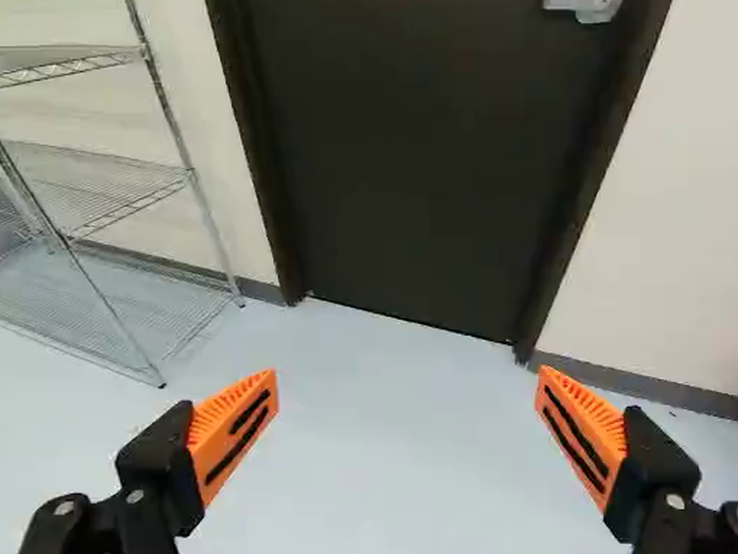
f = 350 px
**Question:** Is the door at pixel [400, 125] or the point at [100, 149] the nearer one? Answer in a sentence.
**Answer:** The door at pixel [400, 125] is closest.

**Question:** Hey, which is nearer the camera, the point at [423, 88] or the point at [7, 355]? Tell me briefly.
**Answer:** the point at [423, 88]

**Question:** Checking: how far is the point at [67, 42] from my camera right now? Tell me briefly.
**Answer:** Depth: 1.09 m.

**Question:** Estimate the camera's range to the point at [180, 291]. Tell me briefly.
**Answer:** Somewhere near 1.54 m.

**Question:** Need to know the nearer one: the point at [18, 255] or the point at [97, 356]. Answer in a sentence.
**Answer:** I'd say the point at [97, 356].

